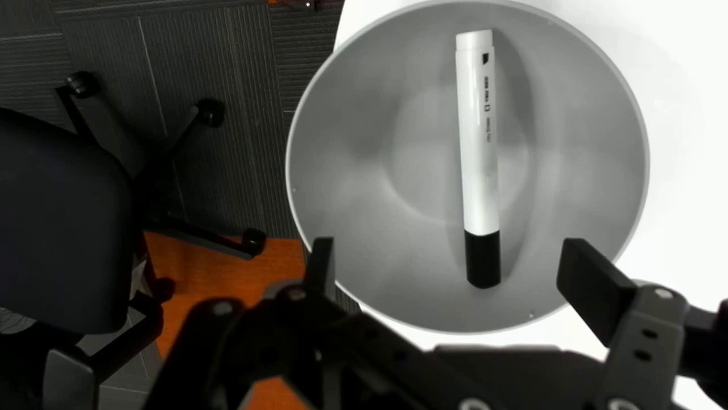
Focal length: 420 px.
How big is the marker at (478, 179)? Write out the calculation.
Physical size ≈ 13.9 cm
Edge pixels: (474, 31), (482, 288)
Size in the image = sqrt((482 - 474)^2 + (288 - 31)^2) = 257 px
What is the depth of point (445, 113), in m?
0.252
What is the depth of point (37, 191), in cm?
73.1
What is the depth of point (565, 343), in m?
0.296
